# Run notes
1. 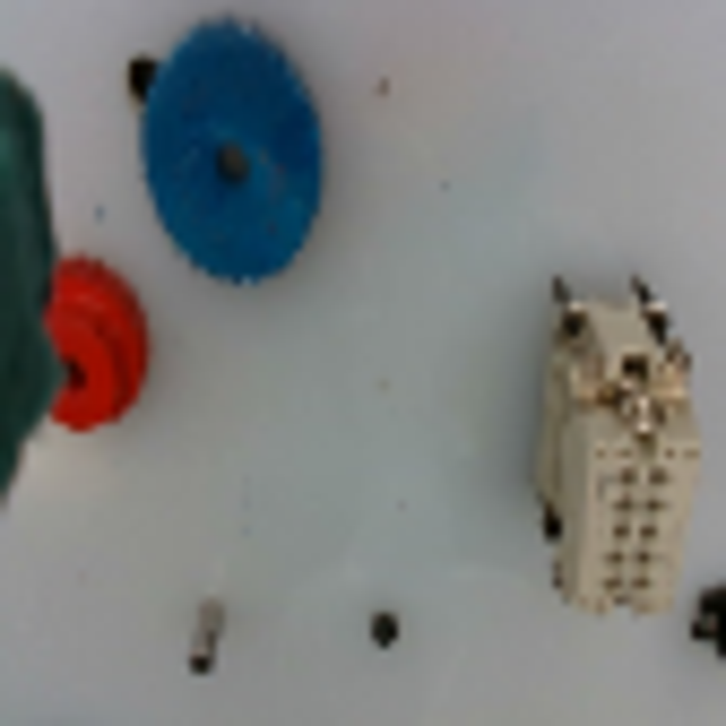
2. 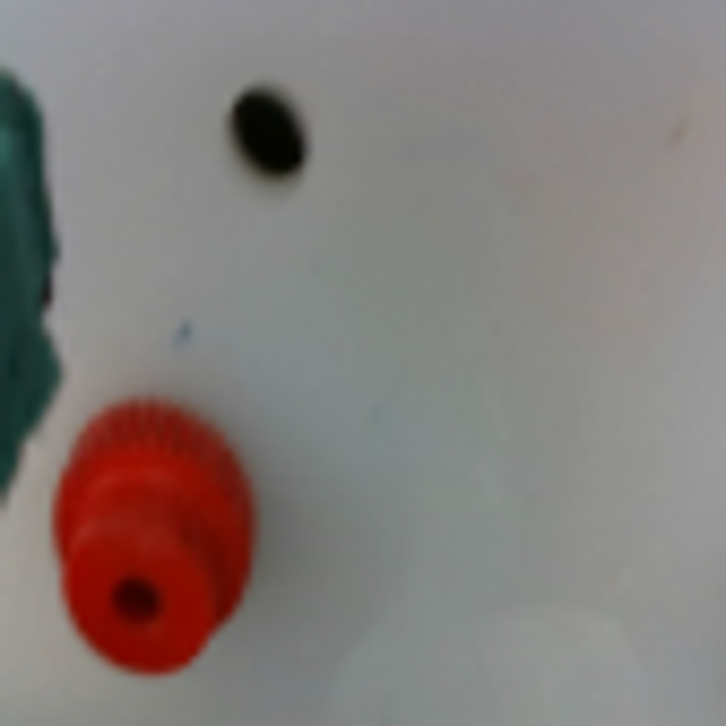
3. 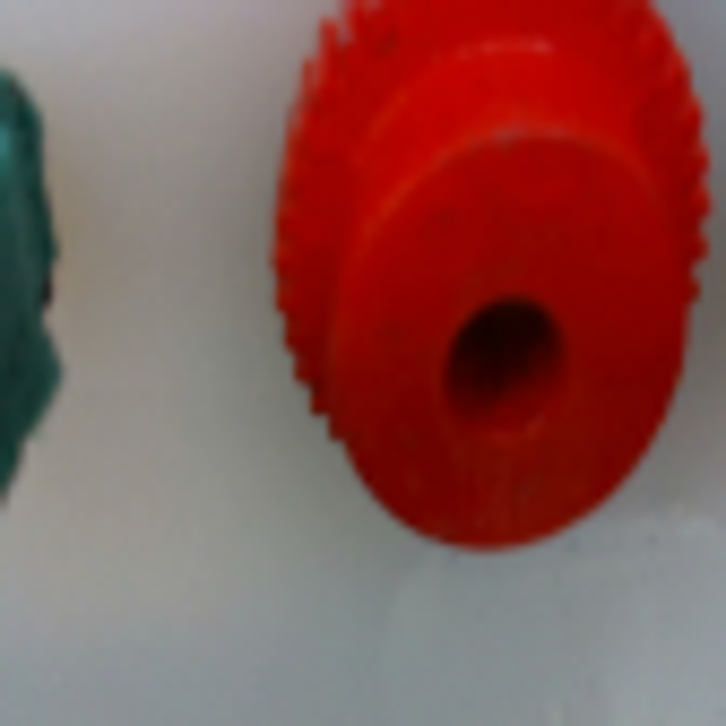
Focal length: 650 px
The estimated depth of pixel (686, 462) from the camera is thirty-one centimetres.
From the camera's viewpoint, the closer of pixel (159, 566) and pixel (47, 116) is pixel (47, 116).
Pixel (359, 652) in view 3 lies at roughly thirty-four centimetres from the camera.
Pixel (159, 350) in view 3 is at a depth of twenty-nine centimetres.
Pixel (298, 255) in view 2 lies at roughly twenty-seven centimetres from the camera.
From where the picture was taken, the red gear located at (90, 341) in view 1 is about thirty-one centimetres away.
